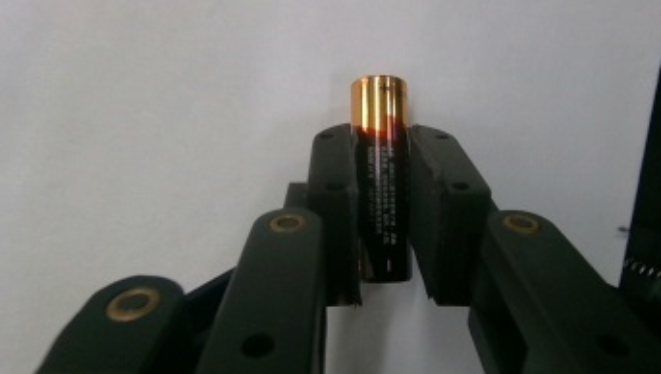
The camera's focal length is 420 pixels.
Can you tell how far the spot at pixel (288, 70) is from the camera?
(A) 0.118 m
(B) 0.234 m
A
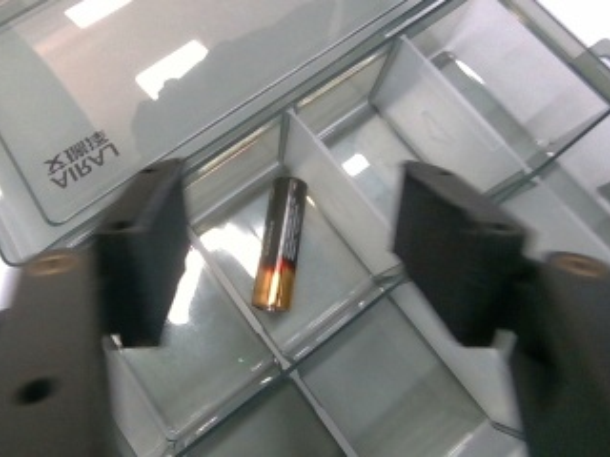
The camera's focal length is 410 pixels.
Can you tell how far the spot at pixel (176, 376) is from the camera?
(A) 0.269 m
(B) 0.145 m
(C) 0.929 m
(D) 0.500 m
B
